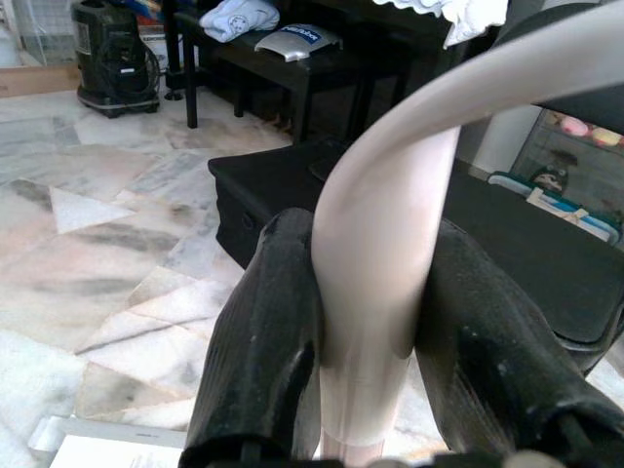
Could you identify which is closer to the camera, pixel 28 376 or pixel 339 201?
pixel 339 201

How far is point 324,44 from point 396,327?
120.1 cm

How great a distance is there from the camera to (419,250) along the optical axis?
63 mm

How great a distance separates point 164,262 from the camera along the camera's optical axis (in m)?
1.001

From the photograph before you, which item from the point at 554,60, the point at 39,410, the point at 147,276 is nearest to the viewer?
the point at 554,60

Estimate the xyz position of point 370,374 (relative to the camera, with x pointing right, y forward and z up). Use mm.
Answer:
(11, 79, -30)

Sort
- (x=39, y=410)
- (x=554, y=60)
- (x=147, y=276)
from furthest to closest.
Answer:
(x=147, y=276) → (x=39, y=410) → (x=554, y=60)

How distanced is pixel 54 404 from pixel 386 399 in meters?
0.834

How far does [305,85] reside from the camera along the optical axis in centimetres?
110.8

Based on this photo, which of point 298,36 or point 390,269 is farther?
point 298,36

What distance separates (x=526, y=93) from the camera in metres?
0.059

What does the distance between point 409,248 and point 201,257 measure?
1025 mm

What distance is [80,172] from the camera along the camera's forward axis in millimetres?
1260

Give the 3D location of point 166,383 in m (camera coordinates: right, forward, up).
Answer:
(-0.289, 0.763, -0.314)

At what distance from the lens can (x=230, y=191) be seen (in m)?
0.931

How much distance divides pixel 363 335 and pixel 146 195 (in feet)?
4.134

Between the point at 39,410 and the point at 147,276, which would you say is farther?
the point at 147,276

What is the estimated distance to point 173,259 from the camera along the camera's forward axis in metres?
1.014

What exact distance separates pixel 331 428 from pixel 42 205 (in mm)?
1282

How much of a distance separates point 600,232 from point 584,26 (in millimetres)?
1206

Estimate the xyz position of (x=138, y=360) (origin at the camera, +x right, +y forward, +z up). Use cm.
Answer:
(-35.6, 79.2, -27.8)

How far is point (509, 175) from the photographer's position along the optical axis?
1.166 meters

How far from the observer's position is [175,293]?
93.0 centimetres
